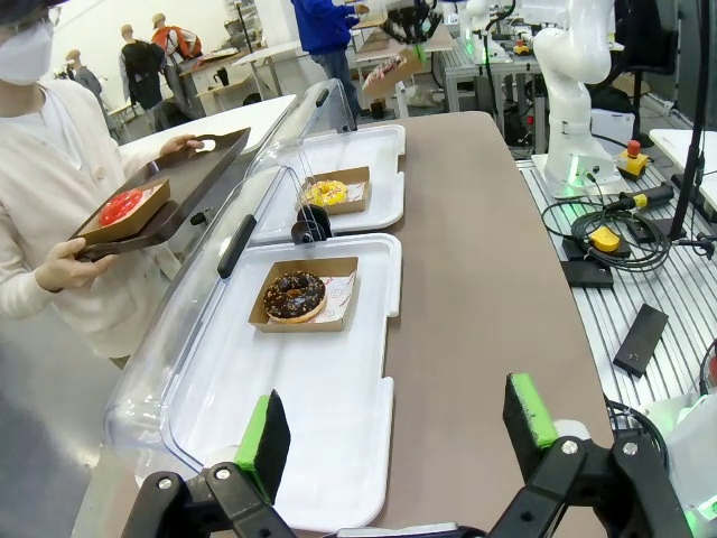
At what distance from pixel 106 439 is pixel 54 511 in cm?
164.7

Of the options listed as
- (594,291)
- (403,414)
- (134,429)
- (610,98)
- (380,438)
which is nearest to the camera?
(134,429)

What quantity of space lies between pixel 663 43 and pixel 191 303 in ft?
10.259

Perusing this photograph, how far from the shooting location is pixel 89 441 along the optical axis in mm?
1453

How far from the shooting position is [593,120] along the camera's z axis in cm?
196.2

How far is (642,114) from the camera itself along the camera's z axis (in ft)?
9.901

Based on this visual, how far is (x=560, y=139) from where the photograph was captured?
34.67 inches

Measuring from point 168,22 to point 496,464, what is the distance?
492.8 centimetres

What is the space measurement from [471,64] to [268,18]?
1932mm

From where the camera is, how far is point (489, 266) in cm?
59.1

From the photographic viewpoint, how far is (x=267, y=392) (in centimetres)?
49.2

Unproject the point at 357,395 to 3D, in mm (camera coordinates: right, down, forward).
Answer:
(0, 142, 465)

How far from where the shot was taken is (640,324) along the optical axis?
0.587m

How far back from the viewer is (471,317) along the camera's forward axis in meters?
0.525

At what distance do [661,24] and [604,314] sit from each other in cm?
262.3

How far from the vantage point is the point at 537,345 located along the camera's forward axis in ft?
1.533

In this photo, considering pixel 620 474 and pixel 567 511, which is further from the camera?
pixel 567 511

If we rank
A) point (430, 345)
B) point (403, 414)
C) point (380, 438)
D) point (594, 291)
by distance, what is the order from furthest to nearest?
point (594, 291) > point (430, 345) > point (403, 414) > point (380, 438)

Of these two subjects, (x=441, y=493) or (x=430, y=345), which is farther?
(x=430, y=345)

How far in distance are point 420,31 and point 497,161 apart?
32.2 centimetres

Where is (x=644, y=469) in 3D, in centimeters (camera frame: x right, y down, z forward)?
(7.8, 5.3, 8.1)

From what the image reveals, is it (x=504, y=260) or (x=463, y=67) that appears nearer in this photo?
(x=504, y=260)

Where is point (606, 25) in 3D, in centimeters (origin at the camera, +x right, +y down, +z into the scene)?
(53.9, -54.0, 64.0)
